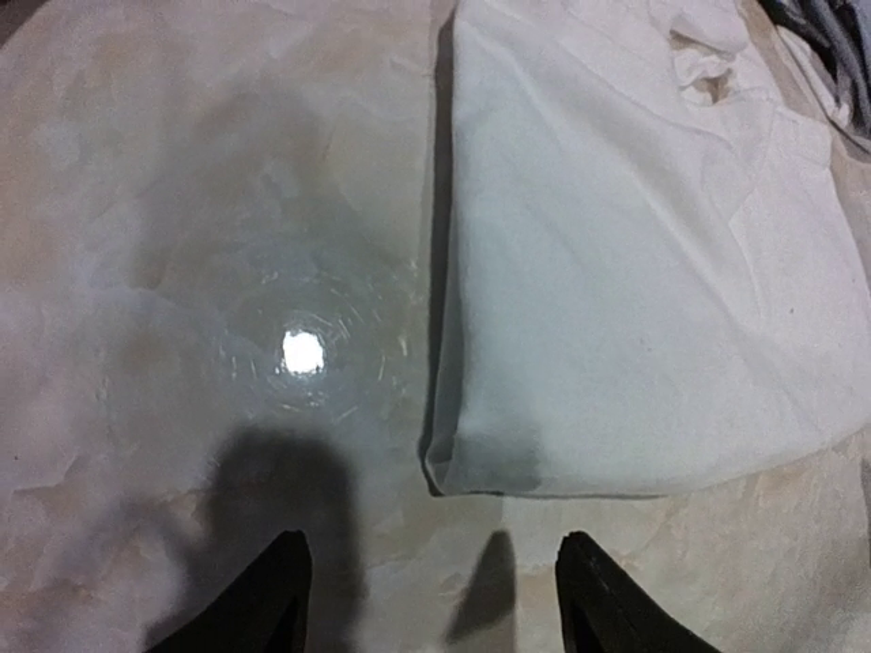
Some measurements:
| the white garment at pixel (658, 313) sideways correction (inches) | right by 2.6 |
| Wrist camera up/down from the gripper's centerline toward the white garment at pixel (658, 313) | up |
